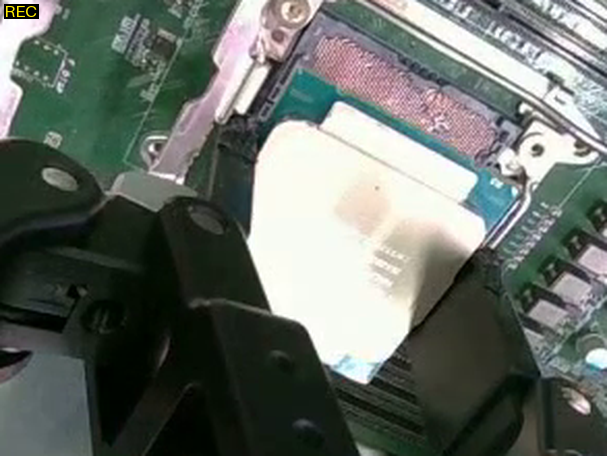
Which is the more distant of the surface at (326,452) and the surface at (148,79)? surface at (148,79)
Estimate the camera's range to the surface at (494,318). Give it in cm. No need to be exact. 14
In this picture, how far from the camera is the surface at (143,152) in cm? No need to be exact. 22
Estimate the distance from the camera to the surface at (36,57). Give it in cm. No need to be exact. 21
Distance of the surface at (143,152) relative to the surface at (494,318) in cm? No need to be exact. 11
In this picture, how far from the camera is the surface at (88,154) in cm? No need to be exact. 22
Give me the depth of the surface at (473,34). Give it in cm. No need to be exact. 20
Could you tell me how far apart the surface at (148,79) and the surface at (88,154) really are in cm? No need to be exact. 3
